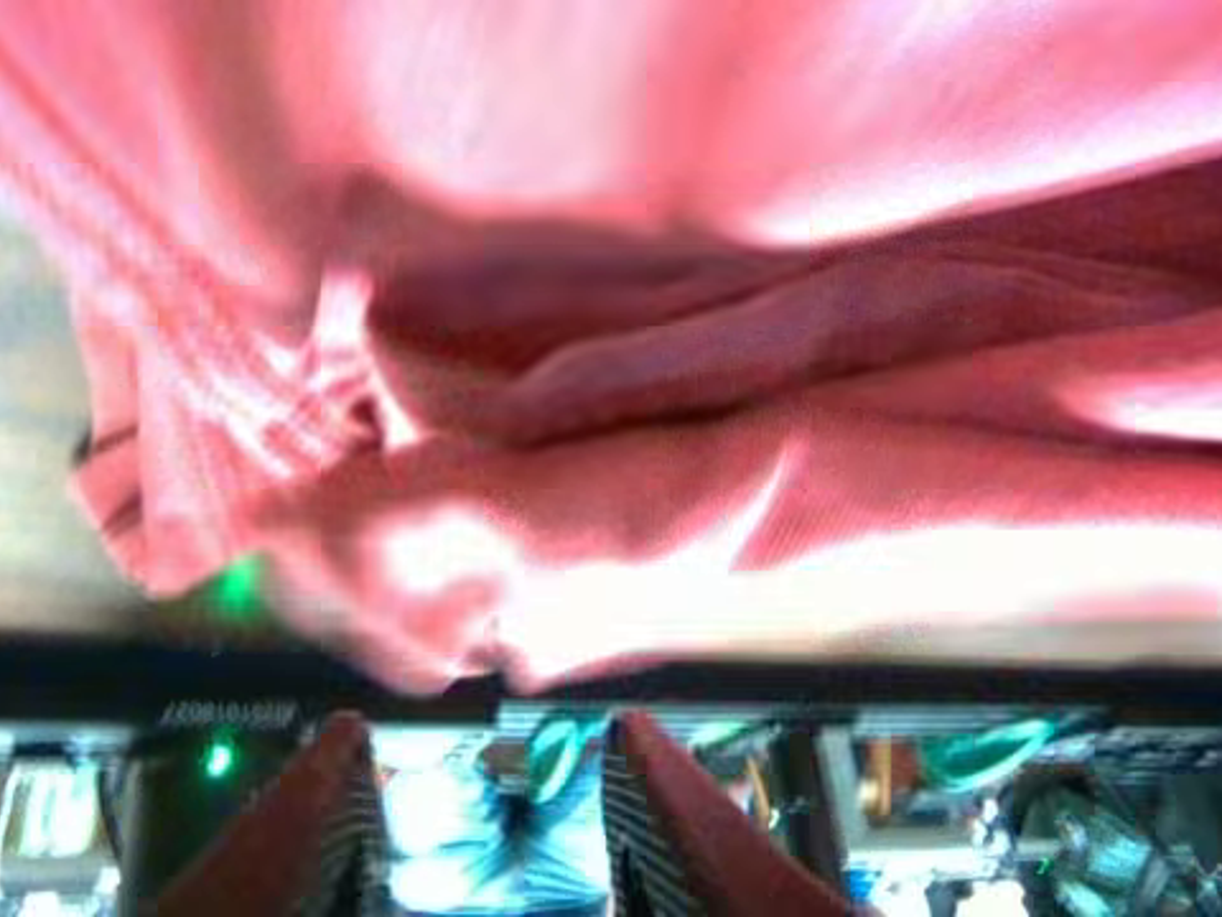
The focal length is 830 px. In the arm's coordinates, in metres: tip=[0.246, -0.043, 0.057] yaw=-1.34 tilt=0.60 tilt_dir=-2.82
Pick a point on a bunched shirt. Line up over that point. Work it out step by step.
Bunched shirt: at (691, 383)
Where the gripper would land: (462, 321)
Error right in the image ≈ 0.038 m
Error up in the image ≈ -0.011 m
Image right, in the arm's axes = (cos(yaw), sin(yaw)) = (cos(-1.34), sin(-1.34)) = (0.229, -0.973)
Image up, in the arm's axes = (-sin(yaw), cos(yaw)) = (0.973, 0.229)
Move = error right × image right + error up × image up = 0.038 × (0.229, -0.973) + (-0.011) × (0.973, 0.229) = (-0.002, -0.039) m
Target = tip + move = (0.246, -0.043) + (-0.002, -0.039) = (0.244, -0.082) m
Distance to move = √((-0.002)² + (-0.039)²) = 0.039 m
Already lined up (within 0.02 m)? 0.039 ≥ 0.02, so no
